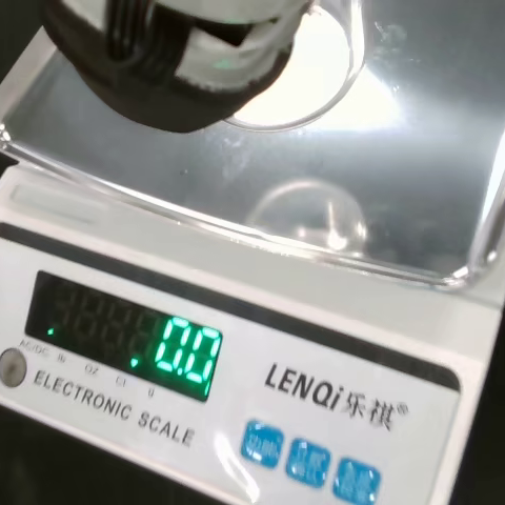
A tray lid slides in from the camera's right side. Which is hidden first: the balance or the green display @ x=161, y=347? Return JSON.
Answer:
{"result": "the balance"}
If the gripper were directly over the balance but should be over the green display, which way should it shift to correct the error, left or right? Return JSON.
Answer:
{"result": "left"}
